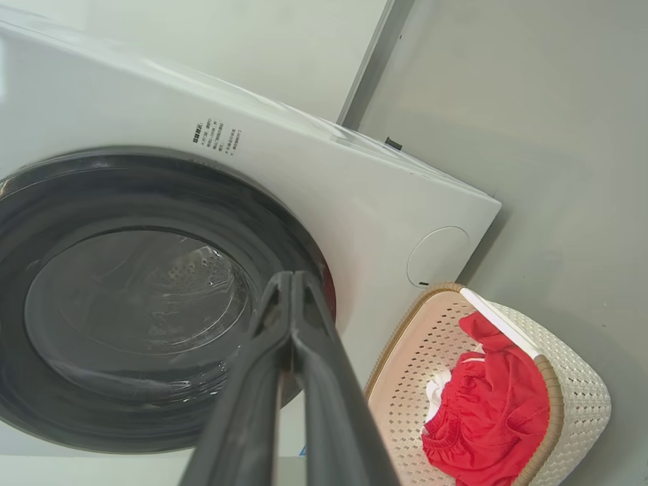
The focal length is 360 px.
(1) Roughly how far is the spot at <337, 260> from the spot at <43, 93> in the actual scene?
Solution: It's about 0.376m.
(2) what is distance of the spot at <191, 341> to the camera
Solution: Roughly 0.562m from the viewpoint.
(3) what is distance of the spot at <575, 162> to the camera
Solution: 0.508m or so.
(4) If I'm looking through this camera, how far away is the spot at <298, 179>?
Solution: The camera is 0.449m from the spot at <298, 179>.
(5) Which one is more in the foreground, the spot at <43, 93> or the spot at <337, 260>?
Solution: Should be the spot at <43, 93>.
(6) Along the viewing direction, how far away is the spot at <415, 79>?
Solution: 0.938m or so.
